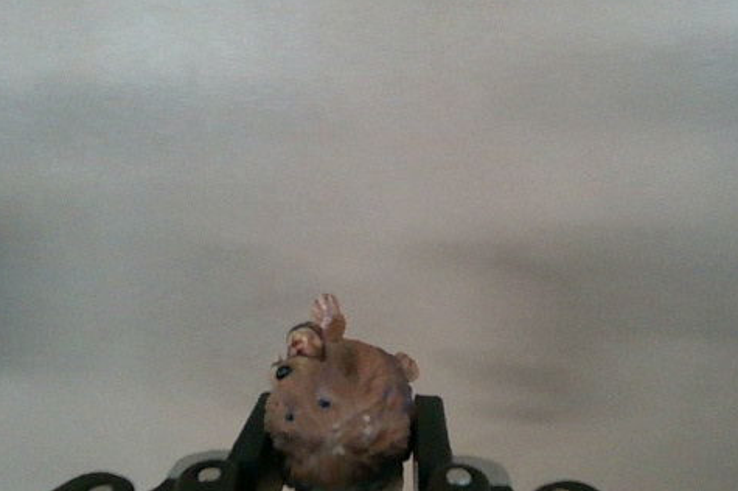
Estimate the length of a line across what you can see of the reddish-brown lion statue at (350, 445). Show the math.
Physical size: about 2.9 cm
Edge pixels: (270, 438), (408, 451)
Size in pixels = sqrt((408 - 270)^2 + (451 - 438)^2) = 139 px
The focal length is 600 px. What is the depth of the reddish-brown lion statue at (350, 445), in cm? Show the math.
Distance = focal length * physical size / size in pixels = 600 * 2.9 / 139 = 12.5 cm
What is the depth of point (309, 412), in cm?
12.0
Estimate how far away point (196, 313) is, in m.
0.29
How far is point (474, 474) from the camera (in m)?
0.12
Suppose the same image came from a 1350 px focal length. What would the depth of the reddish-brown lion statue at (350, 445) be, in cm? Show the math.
Distance = focal length * physical size / size in pixels = 1350 * 2.9 / 139 = 28.2 cm
